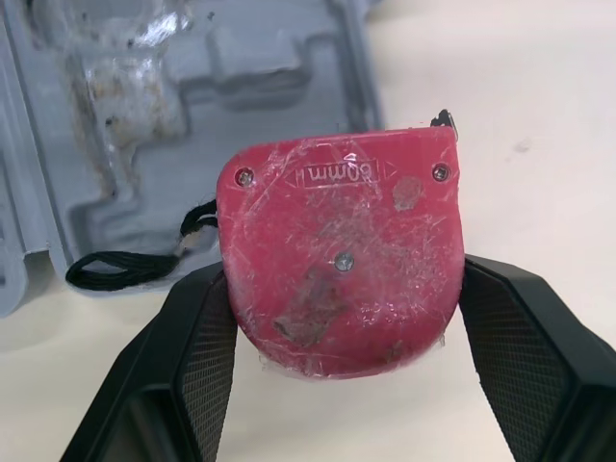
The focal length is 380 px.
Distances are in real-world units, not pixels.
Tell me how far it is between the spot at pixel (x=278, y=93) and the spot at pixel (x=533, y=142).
113 mm
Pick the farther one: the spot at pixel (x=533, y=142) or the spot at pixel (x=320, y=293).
the spot at pixel (x=533, y=142)
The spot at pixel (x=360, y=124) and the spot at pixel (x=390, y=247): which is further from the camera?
the spot at pixel (x=360, y=124)
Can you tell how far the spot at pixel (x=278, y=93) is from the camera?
145 mm
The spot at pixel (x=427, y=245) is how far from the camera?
85 mm
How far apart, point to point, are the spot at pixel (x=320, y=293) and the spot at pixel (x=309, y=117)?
85 mm
